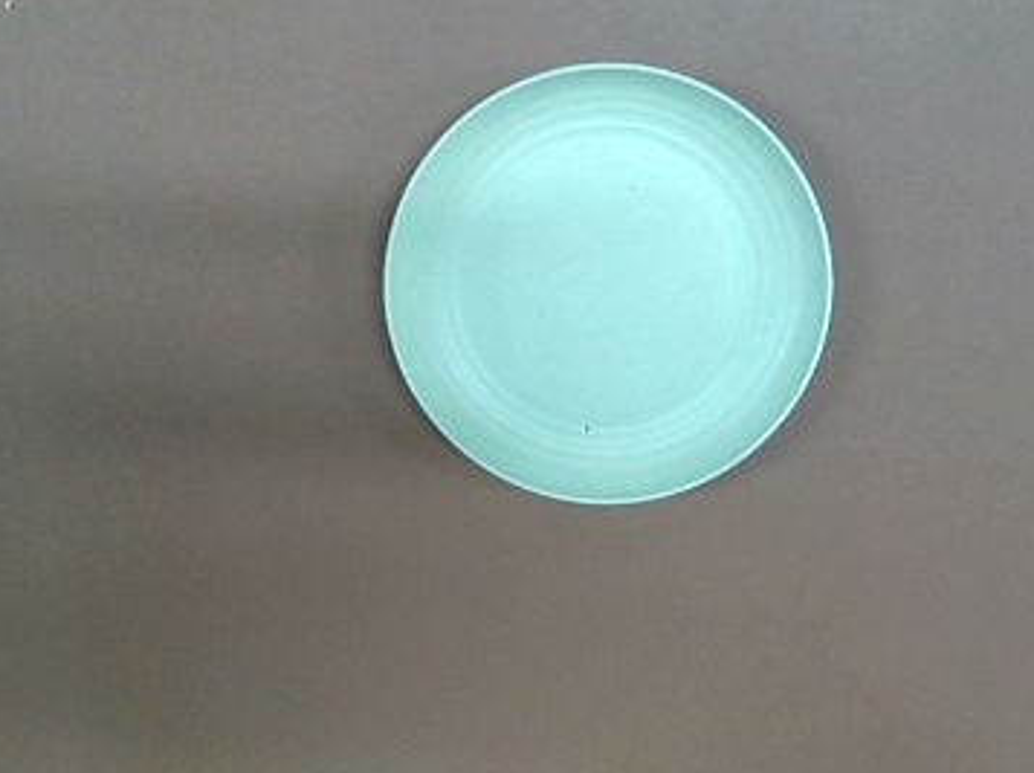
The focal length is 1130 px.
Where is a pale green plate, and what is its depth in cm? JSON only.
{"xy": [609, 250], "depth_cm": 57.6}
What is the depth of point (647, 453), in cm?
60.3
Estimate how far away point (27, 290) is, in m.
0.59
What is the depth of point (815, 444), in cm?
61.0
